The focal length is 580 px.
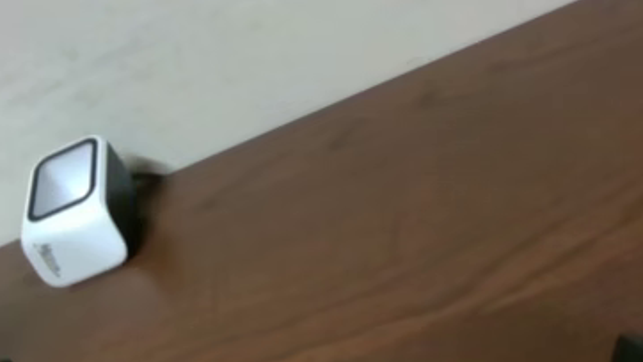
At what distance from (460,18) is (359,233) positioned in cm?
27.9

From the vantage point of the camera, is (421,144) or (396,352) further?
(421,144)

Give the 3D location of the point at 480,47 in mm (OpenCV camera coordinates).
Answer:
(157, -133, 577)

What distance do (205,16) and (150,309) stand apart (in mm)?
283

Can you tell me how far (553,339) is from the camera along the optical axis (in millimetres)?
277

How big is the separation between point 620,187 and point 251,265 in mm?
251

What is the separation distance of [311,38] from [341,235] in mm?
240

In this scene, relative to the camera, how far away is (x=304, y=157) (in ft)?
1.750

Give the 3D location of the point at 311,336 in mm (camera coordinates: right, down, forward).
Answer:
(-6, 93, 345)

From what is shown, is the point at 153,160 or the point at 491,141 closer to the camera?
the point at 491,141

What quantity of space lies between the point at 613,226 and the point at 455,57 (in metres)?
0.297

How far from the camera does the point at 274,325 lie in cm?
36.5

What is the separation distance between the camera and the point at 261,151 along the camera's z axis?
22.88 inches

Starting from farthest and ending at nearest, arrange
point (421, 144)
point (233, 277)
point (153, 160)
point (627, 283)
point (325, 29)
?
point (153, 160) → point (325, 29) → point (421, 144) → point (233, 277) → point (627, 283)

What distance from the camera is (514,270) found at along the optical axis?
1.059 feet

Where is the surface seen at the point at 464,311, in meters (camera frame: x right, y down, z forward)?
(0.077, 0.071, 0.314)

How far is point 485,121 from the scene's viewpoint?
18.07 inches

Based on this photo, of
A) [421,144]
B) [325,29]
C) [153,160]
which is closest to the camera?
[421,144]

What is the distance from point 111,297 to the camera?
471mm

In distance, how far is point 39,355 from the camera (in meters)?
0.442

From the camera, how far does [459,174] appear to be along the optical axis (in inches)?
16.43

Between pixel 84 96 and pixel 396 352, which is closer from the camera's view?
pixel 396 352

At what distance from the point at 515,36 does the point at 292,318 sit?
36.5 cm
